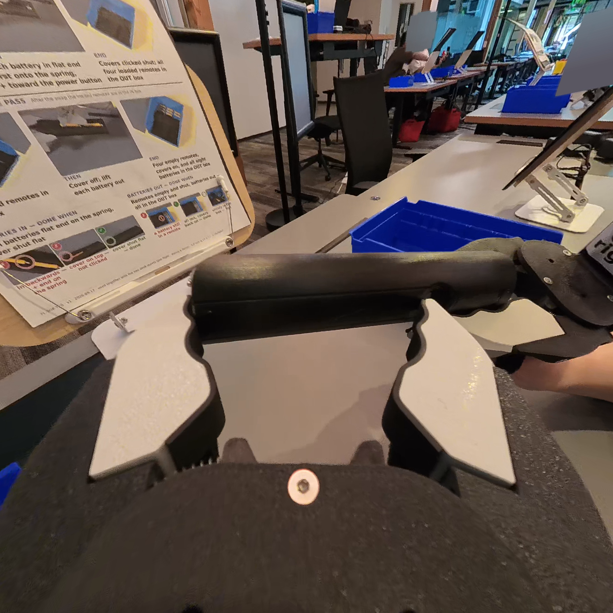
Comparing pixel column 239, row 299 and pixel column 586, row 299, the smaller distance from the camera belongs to pixel column 239, row 299.
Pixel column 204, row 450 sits 7.1cm from the camera.
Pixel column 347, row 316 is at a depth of 12.4cm.
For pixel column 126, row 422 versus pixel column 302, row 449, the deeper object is pixel column 302, row 449.
